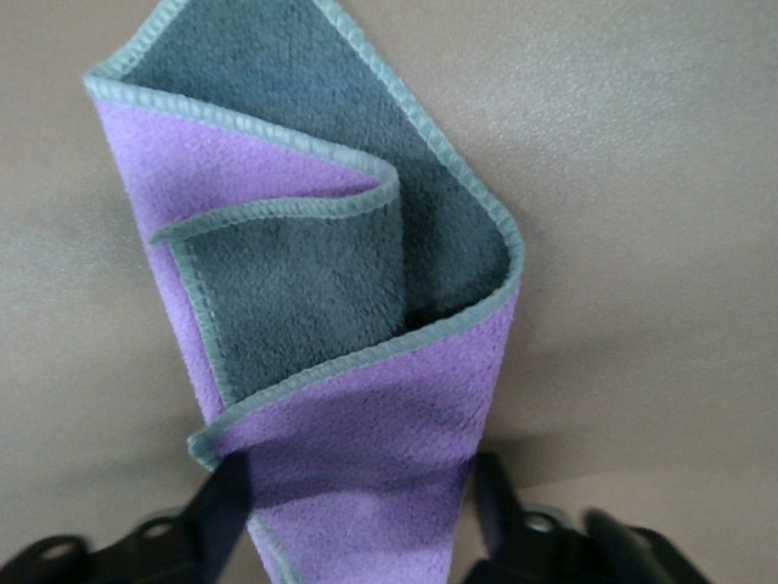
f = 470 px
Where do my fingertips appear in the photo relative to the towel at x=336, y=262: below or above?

Below

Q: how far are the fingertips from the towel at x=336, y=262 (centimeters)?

Approximately 7.6 cm

